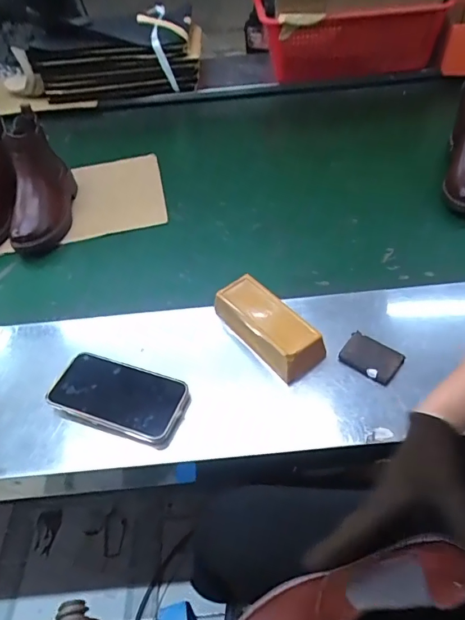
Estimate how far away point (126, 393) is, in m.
0.54
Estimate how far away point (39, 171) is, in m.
0.76
